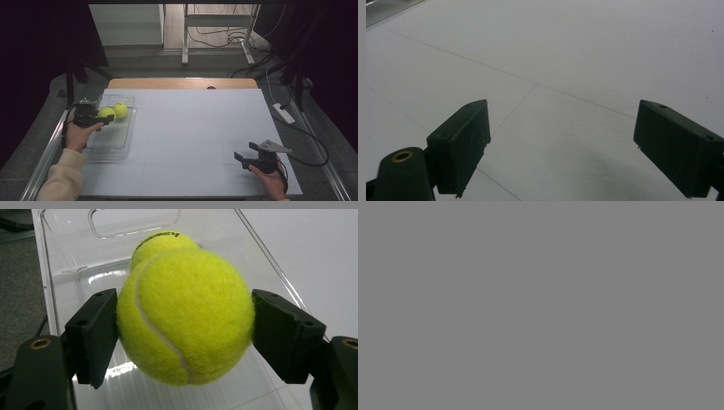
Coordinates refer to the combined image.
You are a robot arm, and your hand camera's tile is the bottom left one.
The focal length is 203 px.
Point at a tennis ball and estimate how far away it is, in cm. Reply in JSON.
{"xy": [185, 315], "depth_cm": 8.3}
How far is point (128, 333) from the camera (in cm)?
9.4
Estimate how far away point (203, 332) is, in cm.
8.3
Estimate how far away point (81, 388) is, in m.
0.171
